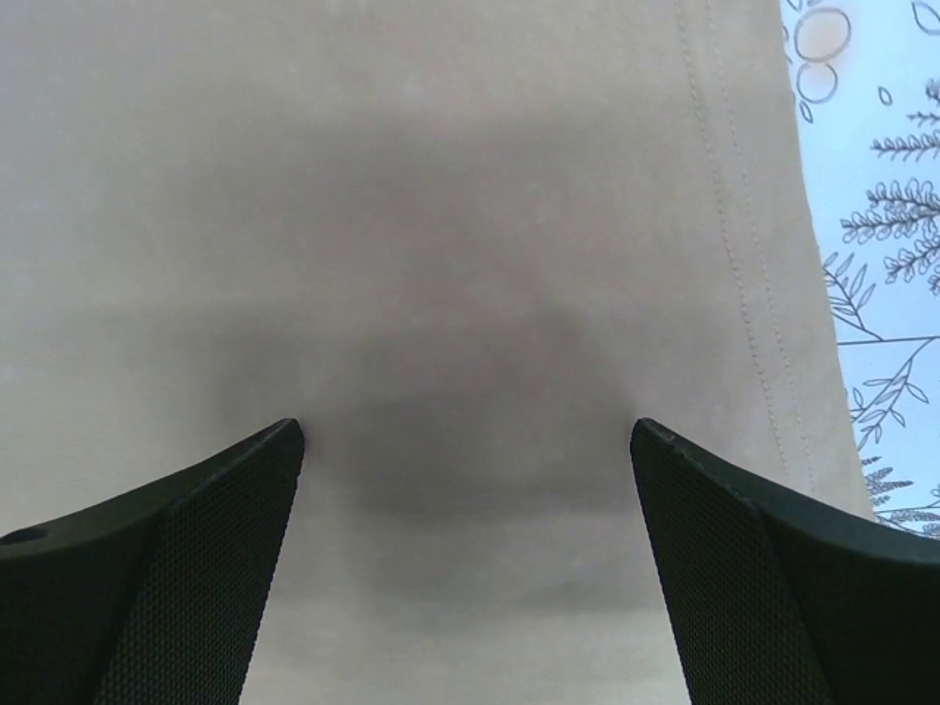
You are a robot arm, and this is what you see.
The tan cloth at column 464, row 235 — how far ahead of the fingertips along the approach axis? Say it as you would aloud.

Three centimetres.

